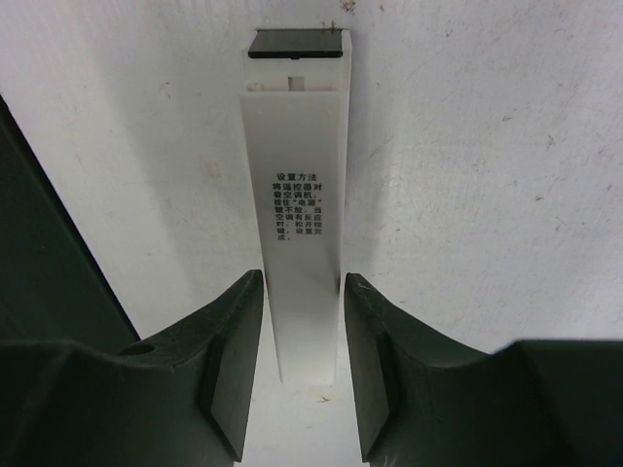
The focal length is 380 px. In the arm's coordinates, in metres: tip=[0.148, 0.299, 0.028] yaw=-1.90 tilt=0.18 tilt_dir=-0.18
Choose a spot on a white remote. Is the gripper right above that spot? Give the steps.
White remote: pixel (297, 175)
Where the gripper would land: (301, 280)
Gap right in the picture ≈ -0.001 m
Gap up in the picture ≈ 0.052 m
Picture right, in the arm's axes = (cos(yaw), sin(yaw)) = (cos(-1.90), sin(-1.90)) = (-0.323, -0.946)
Picture up, in the arm's axes = (-sin(yaw), cos(yaw)) = (0.946, -0.323)
Move = gap right · picture right + gap up · picture up = -0.001 · (-0.323, -0.946) + 0.052 · (0.946, -0.323) = (0.050, -0.016) m
New position = tip + move = (0.148, 0.299) + (0.050, -0.016) = (0.198, 0.283) m
Length of the move = √(0.050² + (-0.016)²) = 0.052 m
Lined up (within 0.02 m)? 0.052 ≥ 0.02, so no
